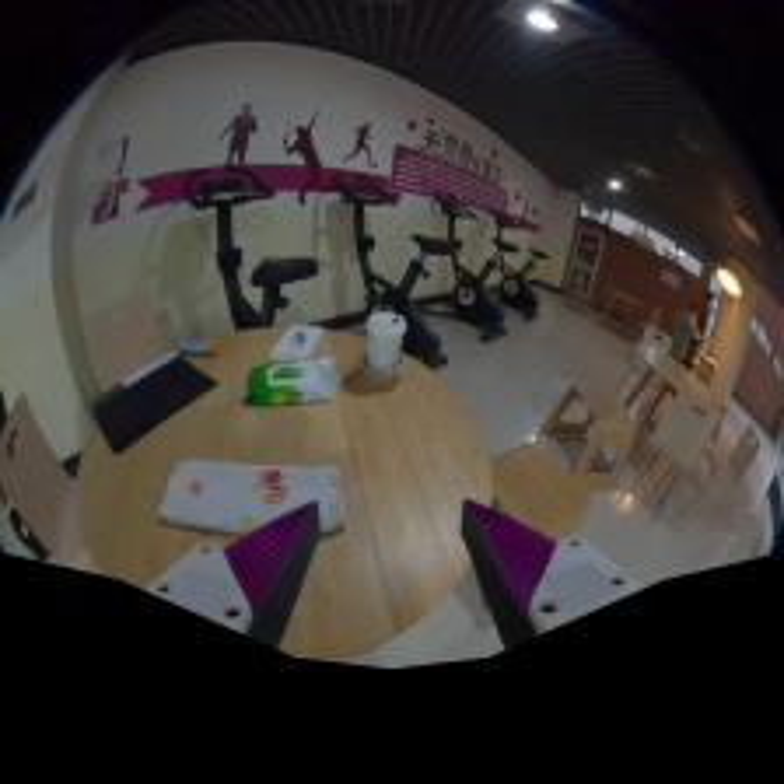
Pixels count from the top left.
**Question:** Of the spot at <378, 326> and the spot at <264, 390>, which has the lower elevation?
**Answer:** the spot at <264, 390>

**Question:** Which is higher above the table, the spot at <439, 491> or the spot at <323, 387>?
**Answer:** the spot at <323, 387>

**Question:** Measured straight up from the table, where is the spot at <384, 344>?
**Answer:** 99 mm

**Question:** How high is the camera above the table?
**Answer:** 402 mm

